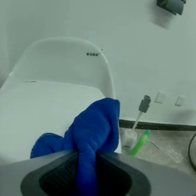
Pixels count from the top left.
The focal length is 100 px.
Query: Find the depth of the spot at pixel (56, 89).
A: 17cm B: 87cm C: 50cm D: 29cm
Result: D
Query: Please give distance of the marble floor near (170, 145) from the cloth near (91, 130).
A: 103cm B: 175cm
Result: A
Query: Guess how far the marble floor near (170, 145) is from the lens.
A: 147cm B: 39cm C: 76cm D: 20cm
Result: C
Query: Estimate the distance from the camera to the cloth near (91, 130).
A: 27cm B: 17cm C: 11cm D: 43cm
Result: C
